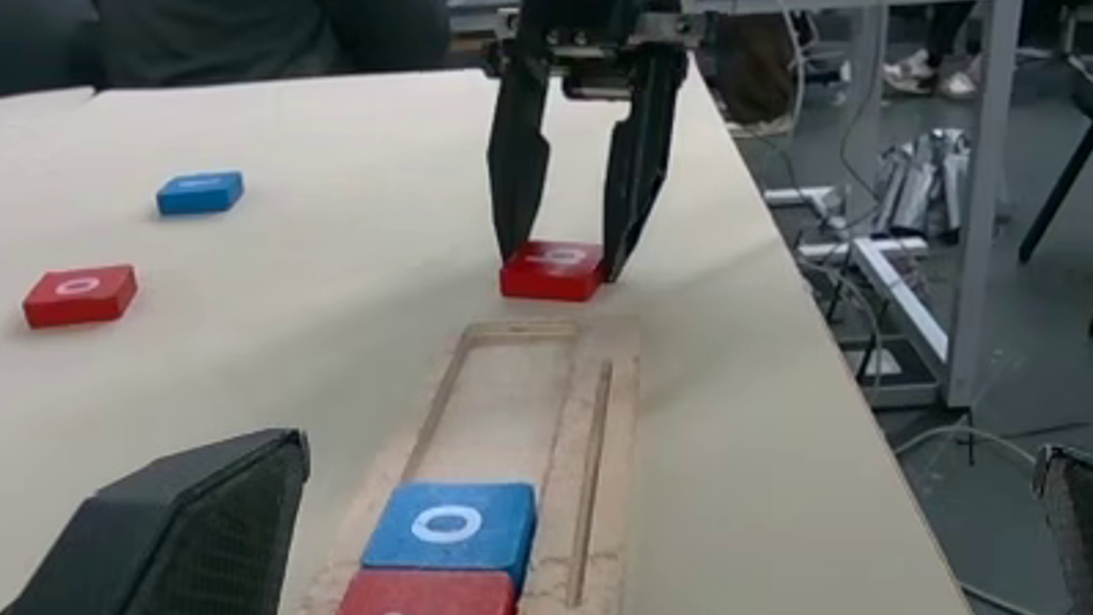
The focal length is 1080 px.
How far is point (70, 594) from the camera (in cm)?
6.6
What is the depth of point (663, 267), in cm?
35.8
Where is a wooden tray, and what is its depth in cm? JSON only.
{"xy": [531, 399], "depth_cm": 27.3}
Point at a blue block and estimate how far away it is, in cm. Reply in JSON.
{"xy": [440, 525], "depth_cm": 21.3}
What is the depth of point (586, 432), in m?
0.25
